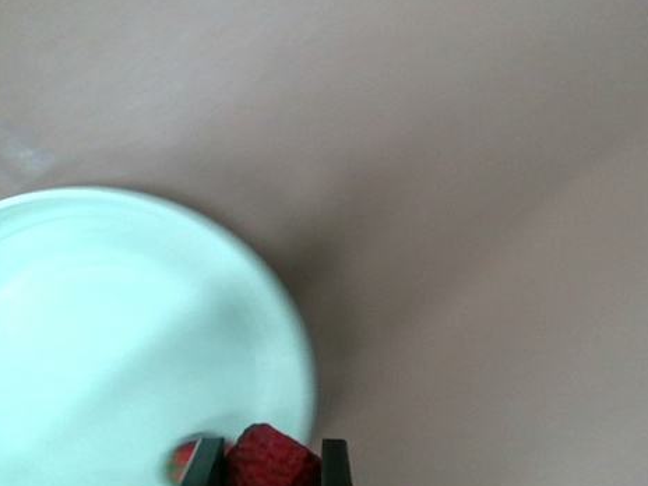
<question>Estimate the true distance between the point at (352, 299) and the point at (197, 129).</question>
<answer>4.4 in</answer>
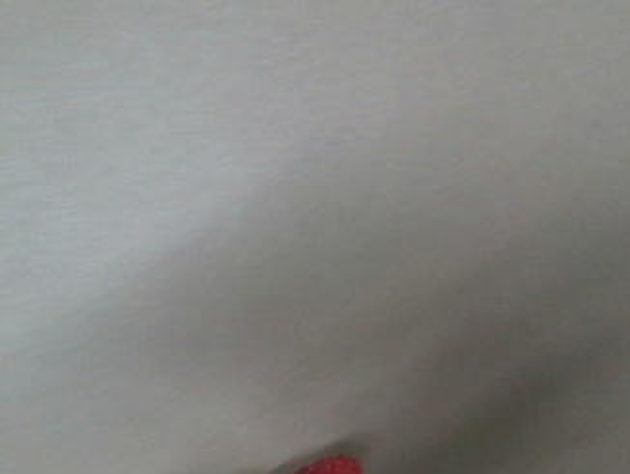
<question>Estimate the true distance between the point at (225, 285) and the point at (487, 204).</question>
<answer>2.5 in</answer>
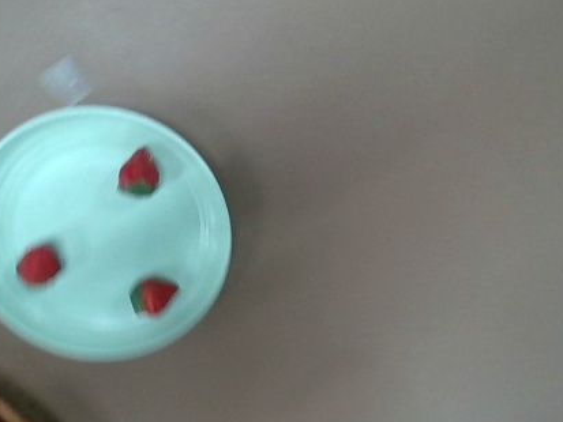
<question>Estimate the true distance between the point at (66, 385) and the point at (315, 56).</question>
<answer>13.5 in</answer>
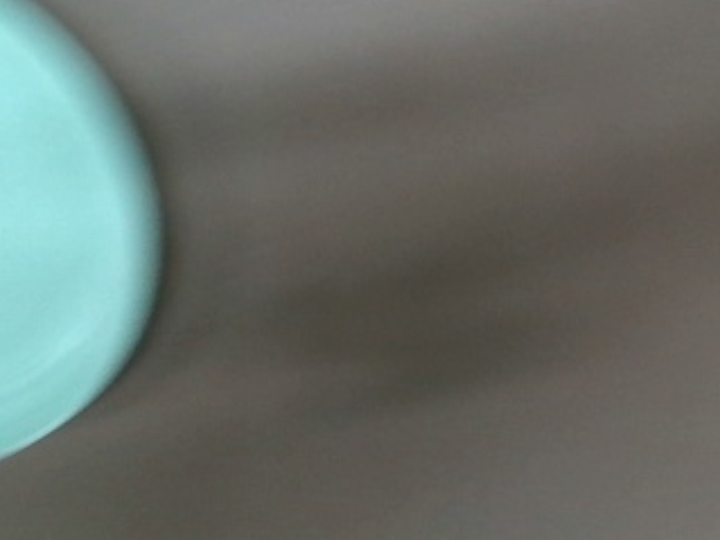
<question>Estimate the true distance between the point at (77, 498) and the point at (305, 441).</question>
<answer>4.0 in</answer>
